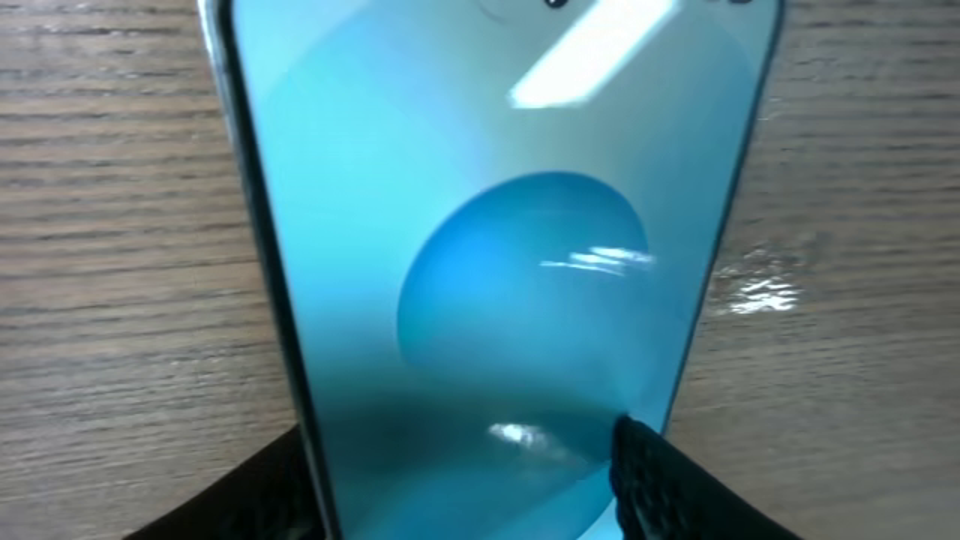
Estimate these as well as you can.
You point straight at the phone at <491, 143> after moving 0.2 centimetres right and 5.8 centimetres up.
